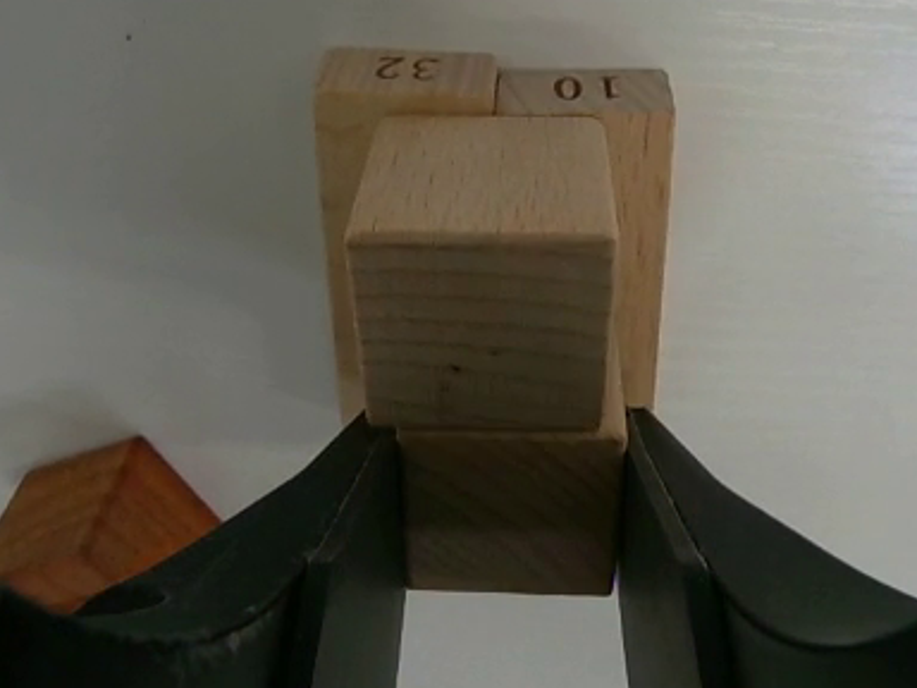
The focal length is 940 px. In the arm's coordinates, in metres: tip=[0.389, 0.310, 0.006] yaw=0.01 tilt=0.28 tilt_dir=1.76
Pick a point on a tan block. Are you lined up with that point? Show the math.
Tan block: pixel (507, 521)
Going straight down, the gripper lands at: (506, 418)
Gap right in the picture ≈ 0.002 m
Gap up in the picture ≈ 0.004 m
Picture right, in the arm's axes = (cos(yaw), sin(yaw)) = (cos(0.01), sin(0.01)) = (1.000, 0.010)
Picture up, in the arm's axes = (-sin(yaw), cos(yaw)) = (-0.010, 1.000)
Move = gap right · picture right + gap up · picture up = 0.002 · (1.000, 0.010) + 0.004 · (-0.010, 1.000) = (0.002, 0.004) m
Target = tip + move = (0.389, 0.310) + (0.002, 0.004) = (0.391, 0.314) m
Length of the move = √(0.002² + 0.004²) = 0.004 m
Lined up (within 0.02 m)? 0.004 < 0.02, so yes
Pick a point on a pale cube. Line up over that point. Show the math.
Pale cube: pixel (478, 273)
Going straight down, the gripper lands at: (506, 418)
Gap right in the picture ≈ -0.002 m
Gap up in the picture ≈ 0.043 m
Picture right, in the arm's axes = (cos(yaw), sin(yaw)) = (cos(0.01), sin(0.01)) = (1.000, 0.010)
Picture up, in the arm's axes = (-sin(yaw), cos(yaw)) = (-0.010, 1.000)
Move = gap right · picture right + gap up · picture up = -0.002 · (1.000, 0.010) + 0.043 · (-0.010, 1.000) = (-0.002, 0.043) m
Target = tip + move = (0.389, 0.310) + (-0.002, 0.043) = (0.387, 0.353) m
Length of the move = √((-0.002)² + 0.043²) = 0.043 m
Lined up to begin with (within 0.02 m)? 0.043 ≥ 0.02, so no
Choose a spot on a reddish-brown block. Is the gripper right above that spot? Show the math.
Reddish-brown block: pixel (89, 521)
Going straight down, the gripper lands at: (506, 418)
Gap right in the picture ≈ -0.075 m
Gap up in the picture ≈ -0.028 m
Picture right, in the arm's axes = (cos(yaw), sin(yaw)) = (cos(0.01), sin(0.01)) = (1.000, 0.010)
Picture up, in the arm's axes = (-sin(yaw), cos(yaw)) = (-0.010, 1.000)
Move = gap right · picture right + gap up · picture up = -0.075 · (1.000, 0.010) + (-0.028) · (-0.010, 1.000) = (-0.075, -0.029) m
Target = tip + move = (0.389, 0.310) + (-0.075, -0.029) = (0.314, 0.281) m
Length of the move = √((-0.075)² + (-0.029)²) = 0.080 m
Lined up (within 0.02 m)? 0.080 ≥ 0.02, so no
